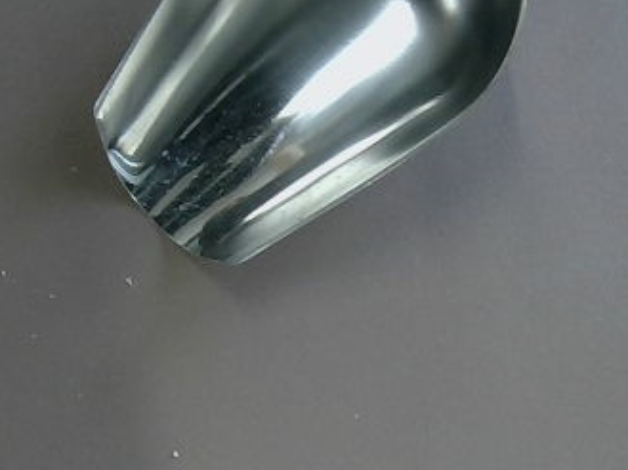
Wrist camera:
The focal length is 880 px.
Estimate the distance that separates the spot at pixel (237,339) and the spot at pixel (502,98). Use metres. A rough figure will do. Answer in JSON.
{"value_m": 0.12}

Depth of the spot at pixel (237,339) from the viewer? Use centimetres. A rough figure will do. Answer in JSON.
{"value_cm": 31}

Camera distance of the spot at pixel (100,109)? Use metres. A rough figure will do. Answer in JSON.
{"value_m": 0.29}

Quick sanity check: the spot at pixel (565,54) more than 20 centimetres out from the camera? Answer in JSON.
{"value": true}

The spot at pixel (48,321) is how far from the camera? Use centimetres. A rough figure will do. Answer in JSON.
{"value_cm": 31}

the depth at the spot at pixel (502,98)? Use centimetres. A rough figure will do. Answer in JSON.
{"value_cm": 31}

